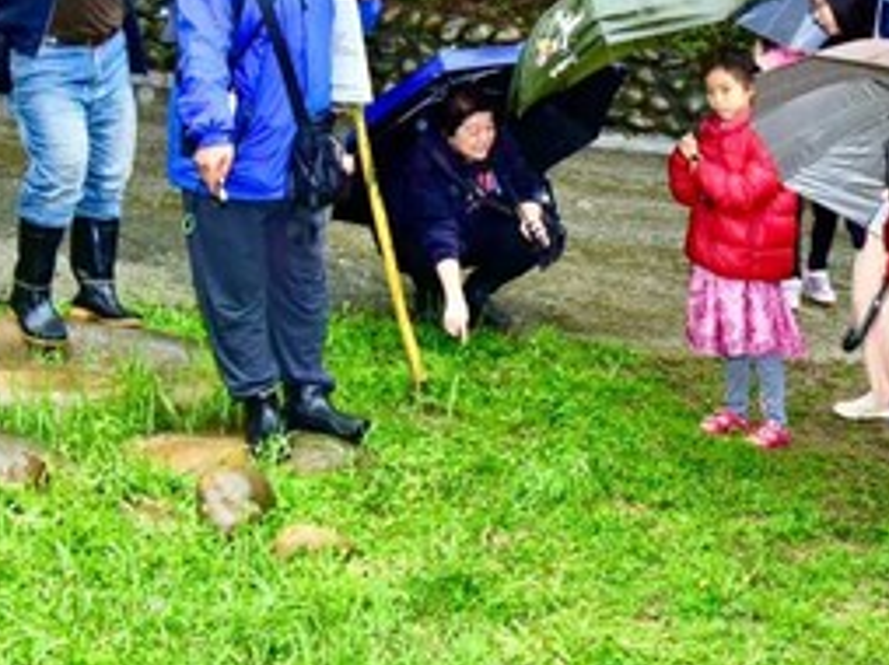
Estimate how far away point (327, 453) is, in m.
4.95
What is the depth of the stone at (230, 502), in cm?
444.5
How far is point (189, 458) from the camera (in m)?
4.78
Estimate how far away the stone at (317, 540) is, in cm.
428.1
